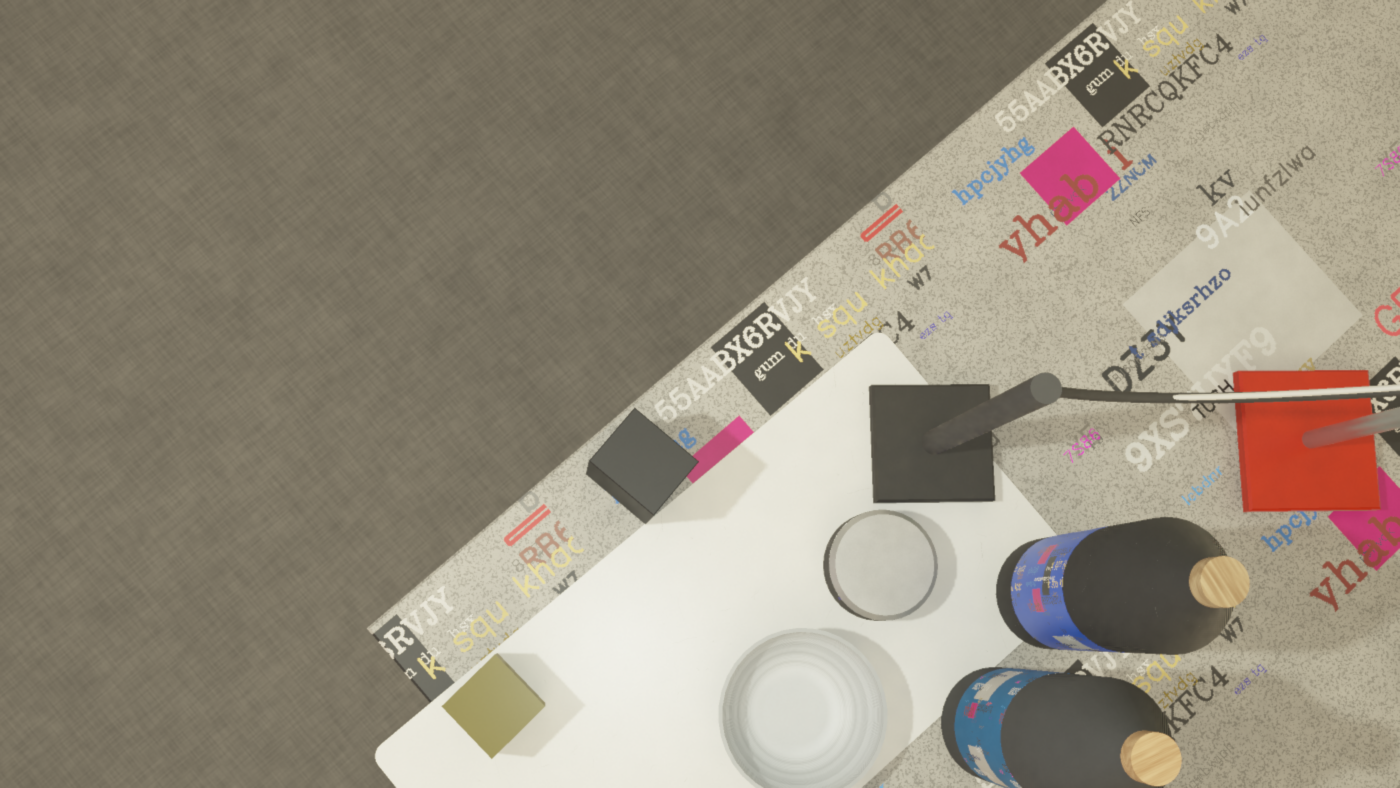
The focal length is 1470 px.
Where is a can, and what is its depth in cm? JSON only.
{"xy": [880, 565], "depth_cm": 112.6}
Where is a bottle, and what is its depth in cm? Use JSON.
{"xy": [1122, 589], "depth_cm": 92.6}
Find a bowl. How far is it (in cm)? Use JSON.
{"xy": [802, 712], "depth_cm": 113.4}
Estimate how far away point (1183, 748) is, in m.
1.164
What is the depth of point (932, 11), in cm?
195.5
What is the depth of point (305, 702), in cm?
173.9
